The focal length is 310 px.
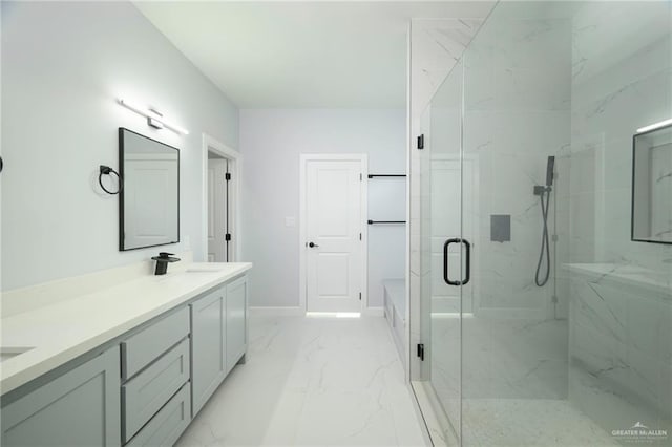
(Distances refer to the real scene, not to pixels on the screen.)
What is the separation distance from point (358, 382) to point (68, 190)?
7.13 ft

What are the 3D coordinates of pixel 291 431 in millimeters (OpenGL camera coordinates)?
(-259, -1210, -1788)

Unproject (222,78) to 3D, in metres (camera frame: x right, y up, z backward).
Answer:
(-1.13, 1.45, -3.06)

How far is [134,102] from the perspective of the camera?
2018mm

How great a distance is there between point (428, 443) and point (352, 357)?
112 centimetres

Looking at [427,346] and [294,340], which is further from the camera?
[294,340]

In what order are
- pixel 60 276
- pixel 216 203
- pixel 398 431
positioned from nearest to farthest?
pixel 60 276, pixel 398 431, pixel 216 203

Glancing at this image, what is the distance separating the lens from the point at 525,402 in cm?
105

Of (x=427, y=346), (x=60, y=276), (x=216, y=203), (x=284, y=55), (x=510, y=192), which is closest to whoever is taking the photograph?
(x=510, y=192)

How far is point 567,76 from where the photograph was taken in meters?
0.86

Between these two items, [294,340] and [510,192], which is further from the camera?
[294,340]

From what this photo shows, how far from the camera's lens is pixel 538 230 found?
964mm

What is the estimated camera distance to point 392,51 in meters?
2.56

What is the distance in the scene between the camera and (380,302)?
3.94 metres

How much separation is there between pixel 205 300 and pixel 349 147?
269 cm

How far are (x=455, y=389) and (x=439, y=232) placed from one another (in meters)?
0.84

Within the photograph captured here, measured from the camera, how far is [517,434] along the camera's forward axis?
41.9 inches

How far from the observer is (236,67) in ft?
9.30

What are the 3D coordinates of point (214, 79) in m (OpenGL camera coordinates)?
(-1.22, 1.45, -3.09)

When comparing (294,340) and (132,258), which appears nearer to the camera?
(132,258)

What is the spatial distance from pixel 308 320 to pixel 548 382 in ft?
10.00

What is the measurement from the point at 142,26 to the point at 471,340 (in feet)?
9.08

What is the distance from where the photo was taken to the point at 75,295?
156 cm
